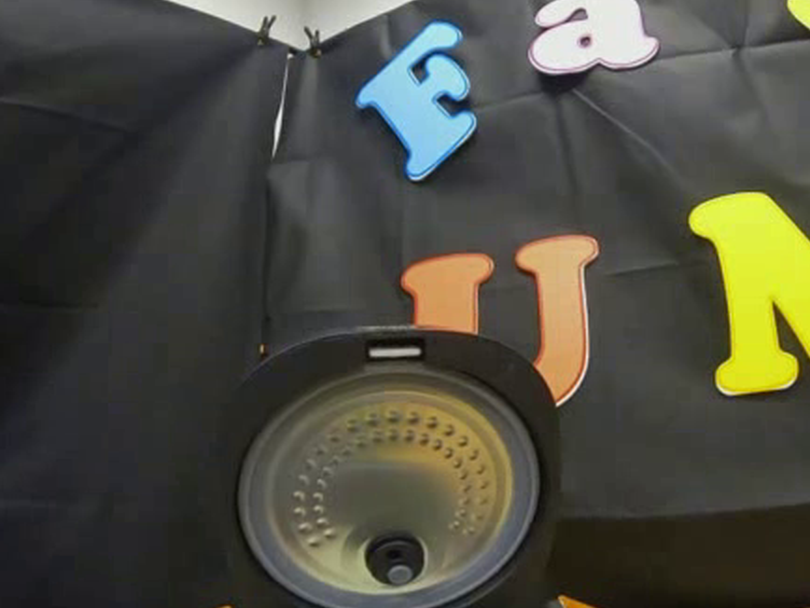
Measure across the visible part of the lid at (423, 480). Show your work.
Actual size ≈ 20.9 cm
Edges: (221, 497), (556, 470)
Size in the image = sqrt((556 - 221)^2 + (497 - 470)^2) = 336 px
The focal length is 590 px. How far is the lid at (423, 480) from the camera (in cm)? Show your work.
Distance = focal length * actual size / size in the image = 590 * 20.9 / 336 = 36.7 cm
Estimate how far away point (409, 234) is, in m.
0.973
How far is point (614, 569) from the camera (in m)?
0.705
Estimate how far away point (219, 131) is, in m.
1.021
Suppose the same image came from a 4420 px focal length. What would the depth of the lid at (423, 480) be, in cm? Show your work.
Distance = focal length * actual size / size in the image = 4420 * 20.9 / 336 = 274.9 cm
